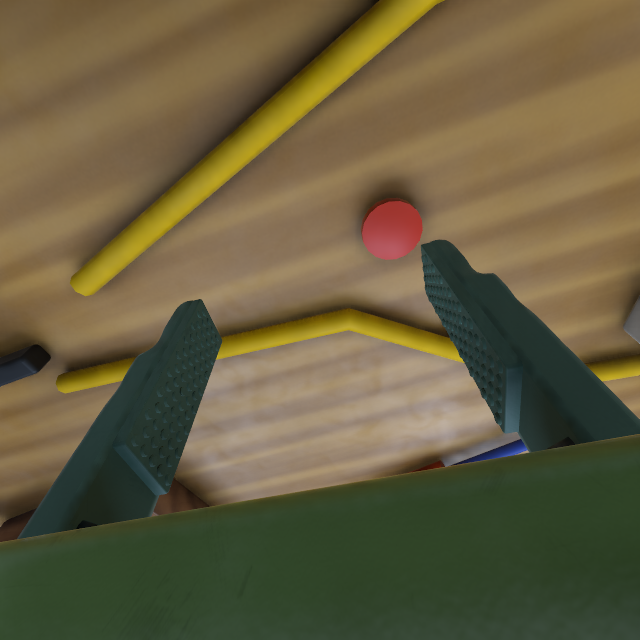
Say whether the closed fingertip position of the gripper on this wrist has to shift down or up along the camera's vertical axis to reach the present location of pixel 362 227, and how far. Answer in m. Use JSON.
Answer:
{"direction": "up", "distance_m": 0.050}

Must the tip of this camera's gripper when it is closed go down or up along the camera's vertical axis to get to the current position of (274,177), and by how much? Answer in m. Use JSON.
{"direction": "up", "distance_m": 0.080}

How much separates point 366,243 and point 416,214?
0.036 metres

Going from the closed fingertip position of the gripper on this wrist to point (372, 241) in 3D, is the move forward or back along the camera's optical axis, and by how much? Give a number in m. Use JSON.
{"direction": "forward", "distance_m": 0.092}

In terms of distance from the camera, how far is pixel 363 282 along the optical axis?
10.72 inches

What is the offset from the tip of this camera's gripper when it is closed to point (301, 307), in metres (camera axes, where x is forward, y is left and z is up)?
(0.137, 0.012, -0.001)

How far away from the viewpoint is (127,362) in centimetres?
29.6

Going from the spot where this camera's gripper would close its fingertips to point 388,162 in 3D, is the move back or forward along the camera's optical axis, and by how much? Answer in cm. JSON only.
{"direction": "forward", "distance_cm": 8.1}

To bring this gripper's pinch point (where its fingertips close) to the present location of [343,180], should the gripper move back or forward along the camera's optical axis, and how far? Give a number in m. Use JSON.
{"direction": "forward", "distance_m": 0.086}

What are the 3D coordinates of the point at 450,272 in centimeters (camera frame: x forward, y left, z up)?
(11.0, -4.0, 1.5)

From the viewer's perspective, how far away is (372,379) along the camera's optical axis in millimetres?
327

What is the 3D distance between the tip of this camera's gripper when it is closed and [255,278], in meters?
0.133

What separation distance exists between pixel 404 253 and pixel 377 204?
3.8cm

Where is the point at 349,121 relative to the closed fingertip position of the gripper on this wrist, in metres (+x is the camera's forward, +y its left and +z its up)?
(0.068, -0.020, 0.107)

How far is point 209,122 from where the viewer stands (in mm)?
212

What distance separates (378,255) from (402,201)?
1.49 inches

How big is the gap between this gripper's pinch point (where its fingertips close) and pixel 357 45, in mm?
133

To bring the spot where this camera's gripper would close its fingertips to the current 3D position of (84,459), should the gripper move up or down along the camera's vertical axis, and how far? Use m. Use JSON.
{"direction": "down", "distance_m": 0.043}

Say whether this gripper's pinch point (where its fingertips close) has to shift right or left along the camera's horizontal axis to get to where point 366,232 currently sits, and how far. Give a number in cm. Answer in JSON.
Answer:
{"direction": "right", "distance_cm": 3.3}

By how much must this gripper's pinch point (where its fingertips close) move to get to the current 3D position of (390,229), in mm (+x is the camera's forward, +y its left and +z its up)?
(86, -48, 47)
